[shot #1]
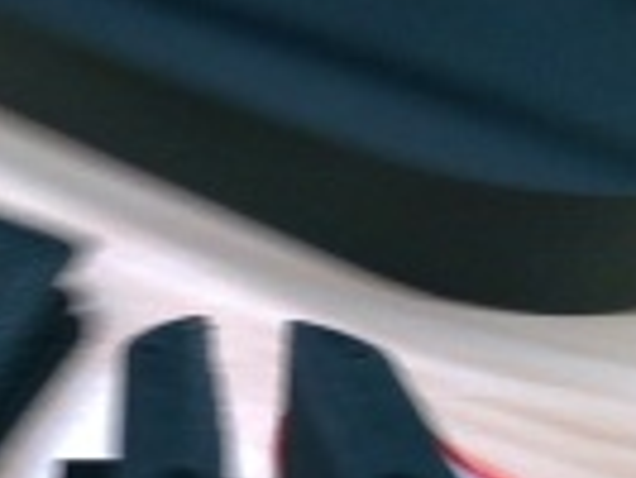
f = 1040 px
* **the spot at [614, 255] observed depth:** 19.7 centimeters
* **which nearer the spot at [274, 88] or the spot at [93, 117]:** The spot at [93, 117]
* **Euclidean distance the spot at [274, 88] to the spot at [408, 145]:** 3.5 centimeters
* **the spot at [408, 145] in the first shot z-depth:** 24.1 centimeters
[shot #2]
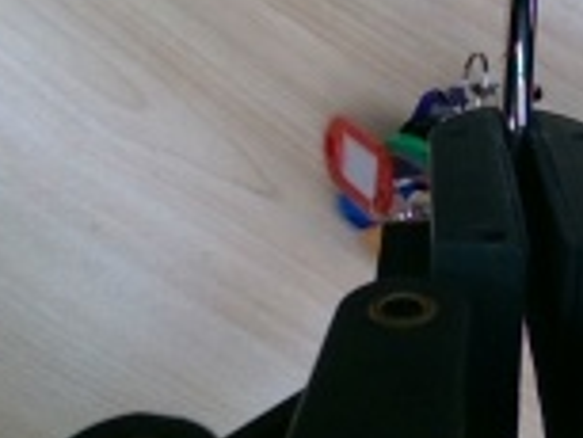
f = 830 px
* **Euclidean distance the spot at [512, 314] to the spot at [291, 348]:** 20.3 centimeters
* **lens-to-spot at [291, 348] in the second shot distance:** 27.7 centimeters
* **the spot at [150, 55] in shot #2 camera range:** 26.1 centimeters
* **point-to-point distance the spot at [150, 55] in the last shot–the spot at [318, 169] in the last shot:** 6.2 centimeters
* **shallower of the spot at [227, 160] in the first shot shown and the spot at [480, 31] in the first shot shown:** The spot at [227, 160] in the first shot shown
